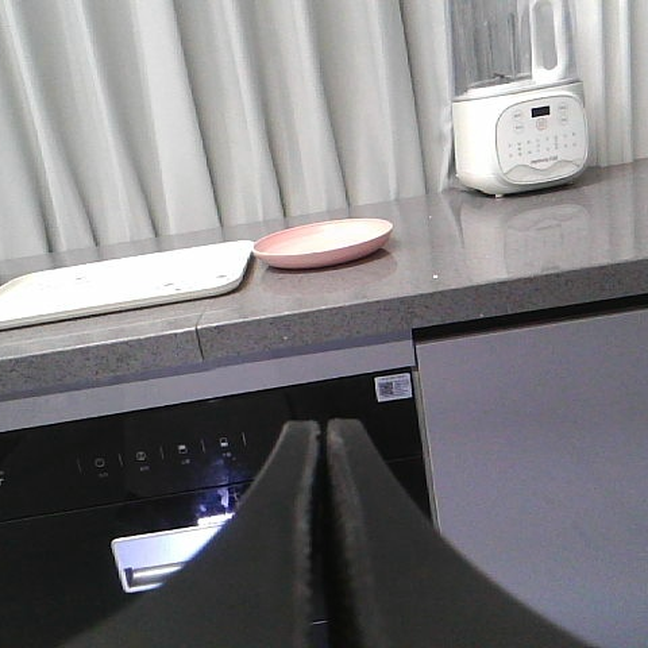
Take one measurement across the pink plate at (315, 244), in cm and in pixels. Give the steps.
Physical span ≈ 18.7 cm
Edges: (256, 256), (390, 231)
Span in pixels = √((390 - 256)² + (256 - 231)²) = 136 px
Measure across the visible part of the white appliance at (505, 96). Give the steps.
Physical span ≈ 22.3 cm
Edges: (453, 98), (582, 95)
Span in pixels = √((582 - 453)² + (98 - 95)²) = 129 px
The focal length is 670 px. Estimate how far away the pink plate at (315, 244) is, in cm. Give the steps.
Depth = focal length × physical span / span in pixels = 670 × 18.7 / 136 = 92.1 cm
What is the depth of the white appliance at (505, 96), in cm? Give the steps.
Depth = focal length × physical span / span in pixels = 670 × 22.3 / 129 = 115.8 cm
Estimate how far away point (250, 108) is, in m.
1.282
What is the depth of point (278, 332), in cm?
72.5
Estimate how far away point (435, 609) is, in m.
0.067
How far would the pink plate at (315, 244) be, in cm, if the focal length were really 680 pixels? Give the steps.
Depth = focal length × physical span / span in pixels = 680 × 18.7 / 136 = 93.5 cm
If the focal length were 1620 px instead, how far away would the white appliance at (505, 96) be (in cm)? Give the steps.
Depth = focal length × physical span / span in pixels = 1620 × 22.3 / 129 = 280.0 cm
